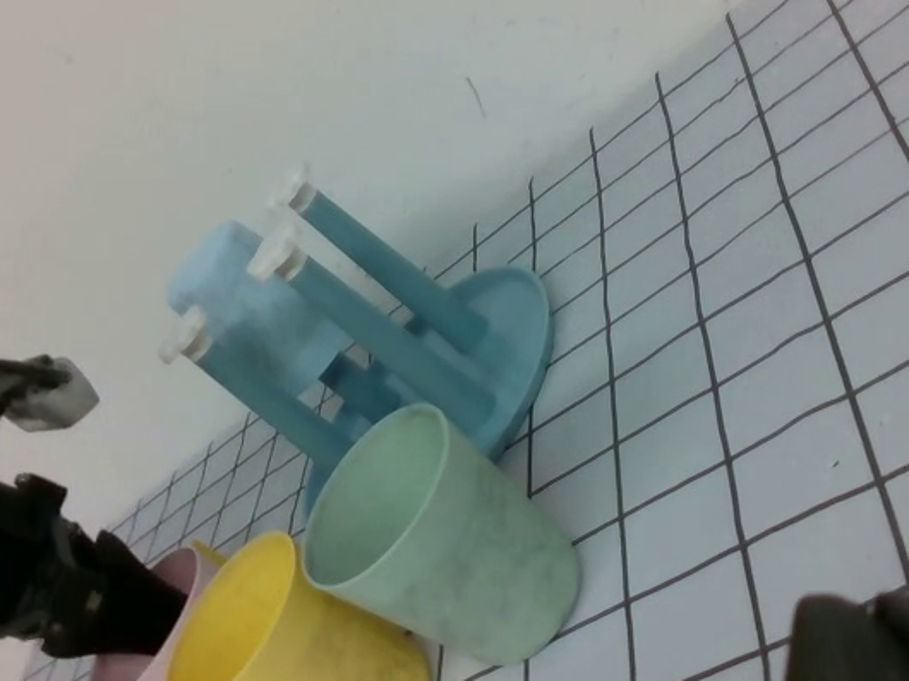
A vertical line starts at the photo's centre and slides sideways. To reach a side edge without ever crossing the pink cup @ [127, 680], which way should it slide, right or left?
1: left
2: right
Answer: 2
A hand reaching in from which edge of the photo is less likely to knock the pink cup @ [127, 680], left or right?
1: right
2: left
Answer: 1
If a printer prints this photo starting from its bottom edge, which of the pink cup @ [127, 680] or the green cup @ [424, 537] gets printed first?
1: the pink cup
2: the green cup
Answer: 1
If the picture were mirrored top-to-bottom, would the pink cup @ [127, 680] then sit nearer the bottom edge than the green cup @ [424, 537]?
1: yes
2: no
Answer: 2
